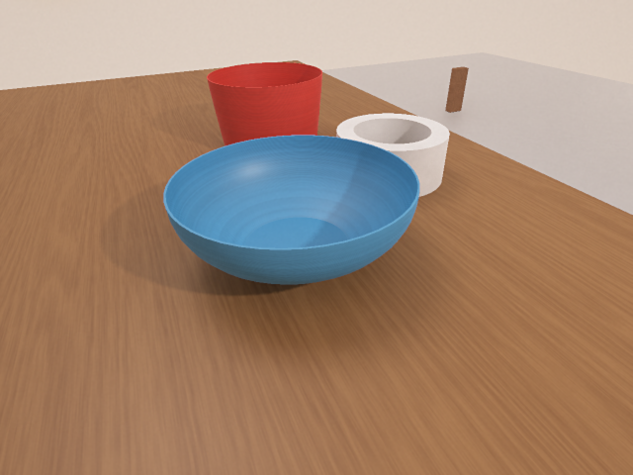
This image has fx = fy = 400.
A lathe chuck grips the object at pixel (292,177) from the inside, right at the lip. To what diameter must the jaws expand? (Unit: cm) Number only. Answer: 17.0
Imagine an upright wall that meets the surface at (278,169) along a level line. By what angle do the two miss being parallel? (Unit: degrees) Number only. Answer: 34
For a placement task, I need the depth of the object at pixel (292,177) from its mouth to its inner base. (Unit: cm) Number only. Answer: 5.6
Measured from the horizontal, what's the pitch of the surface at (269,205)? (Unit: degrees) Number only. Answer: 32
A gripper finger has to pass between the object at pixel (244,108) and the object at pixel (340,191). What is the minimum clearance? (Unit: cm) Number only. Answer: 8.6
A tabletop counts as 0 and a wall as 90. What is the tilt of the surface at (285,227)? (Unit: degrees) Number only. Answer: 0
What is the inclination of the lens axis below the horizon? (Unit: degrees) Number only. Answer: 34
